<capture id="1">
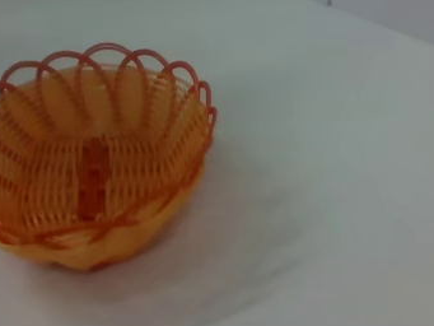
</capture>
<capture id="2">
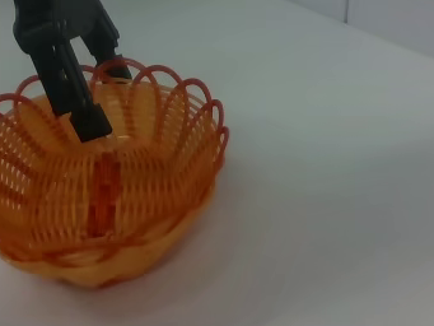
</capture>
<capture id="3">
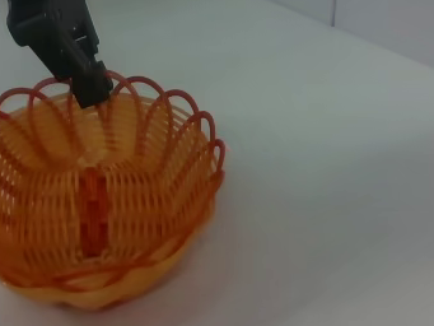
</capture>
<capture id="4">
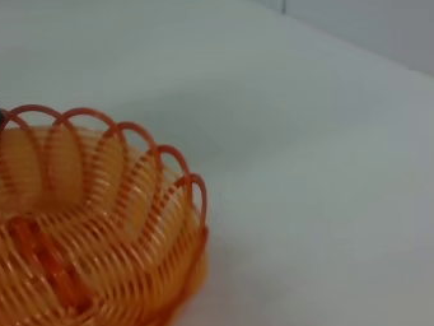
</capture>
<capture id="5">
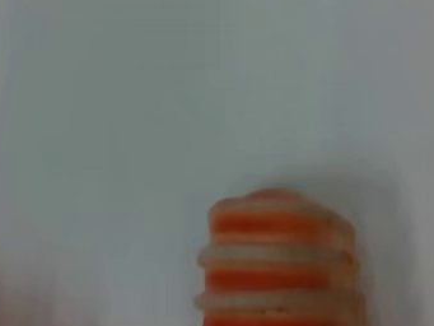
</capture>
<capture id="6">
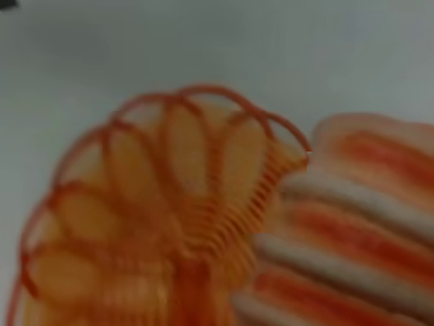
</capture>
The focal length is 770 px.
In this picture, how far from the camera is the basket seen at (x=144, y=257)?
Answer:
The camera is 31.0 centimetres from the basket seen at (x=144, y=257).
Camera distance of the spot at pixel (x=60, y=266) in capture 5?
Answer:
36.4 centimetres or so.
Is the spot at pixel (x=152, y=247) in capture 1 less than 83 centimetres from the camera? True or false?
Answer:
True
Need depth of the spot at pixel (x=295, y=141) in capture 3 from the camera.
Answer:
I'd estimate 50.4 centimetres.
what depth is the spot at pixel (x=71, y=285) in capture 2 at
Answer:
It's 38.1 centimetres away.
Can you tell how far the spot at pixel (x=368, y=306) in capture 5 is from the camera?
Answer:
It's about 30.3 centimetres away.
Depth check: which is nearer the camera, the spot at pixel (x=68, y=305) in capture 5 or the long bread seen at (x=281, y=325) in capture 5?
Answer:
The nearer one is the long bread seen at (x=281, y=325) in capture 5.
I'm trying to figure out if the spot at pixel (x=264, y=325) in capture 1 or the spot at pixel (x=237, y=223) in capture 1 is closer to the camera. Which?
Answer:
The nearer one is the spot at pixel (x=264, y=325) in capture 1.
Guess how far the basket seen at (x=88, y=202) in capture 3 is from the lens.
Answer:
Somewhere near 40.3 centimetres.
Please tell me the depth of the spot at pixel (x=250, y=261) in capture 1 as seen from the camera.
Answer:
Maybe 38.5 centimetres.
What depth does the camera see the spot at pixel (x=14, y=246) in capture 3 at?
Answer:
Roughly 38.3 centimetres.
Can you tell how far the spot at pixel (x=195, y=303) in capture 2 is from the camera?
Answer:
Estimated at 36.9 centimetres.
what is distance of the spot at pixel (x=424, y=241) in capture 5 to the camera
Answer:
Looks like 29.9 centimetres.
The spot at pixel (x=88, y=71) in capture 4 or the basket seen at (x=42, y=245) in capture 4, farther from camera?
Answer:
The spot at pixel (x=88, y=71) in capture 4 is the farther one.
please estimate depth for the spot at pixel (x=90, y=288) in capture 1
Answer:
Approximately 37.2 centimetres.
